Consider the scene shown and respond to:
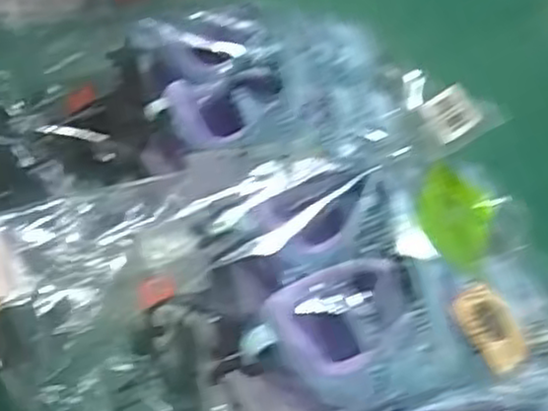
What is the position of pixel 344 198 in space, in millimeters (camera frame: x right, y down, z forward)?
(37, -4, 420)

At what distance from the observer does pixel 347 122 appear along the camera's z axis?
495mm

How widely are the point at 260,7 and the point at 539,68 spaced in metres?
0.280

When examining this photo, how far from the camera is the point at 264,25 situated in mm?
523

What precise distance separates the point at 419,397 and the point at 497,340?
56 mm

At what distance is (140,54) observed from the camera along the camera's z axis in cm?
51.0

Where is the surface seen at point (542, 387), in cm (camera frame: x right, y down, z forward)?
(12.8, 8.8, 38.3)

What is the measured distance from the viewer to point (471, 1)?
723mm

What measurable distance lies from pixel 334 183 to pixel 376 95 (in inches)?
4.79

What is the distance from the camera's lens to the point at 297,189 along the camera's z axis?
0.427 meters

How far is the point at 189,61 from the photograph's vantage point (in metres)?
0.490

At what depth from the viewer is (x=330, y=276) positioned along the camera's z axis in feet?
1.341

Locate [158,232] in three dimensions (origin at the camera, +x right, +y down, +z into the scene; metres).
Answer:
(-0.068, 0.015, 0.422)

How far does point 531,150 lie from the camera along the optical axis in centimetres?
60.6

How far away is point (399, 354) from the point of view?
39.8 cm
